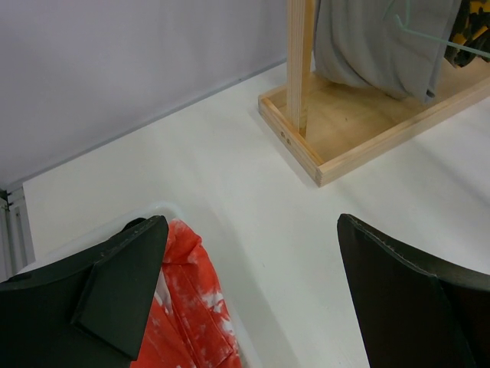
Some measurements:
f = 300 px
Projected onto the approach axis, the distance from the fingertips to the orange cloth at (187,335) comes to 0.008 m.
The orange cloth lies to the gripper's left.
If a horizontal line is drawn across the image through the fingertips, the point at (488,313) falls below it.
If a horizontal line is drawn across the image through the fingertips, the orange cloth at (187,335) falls below it.
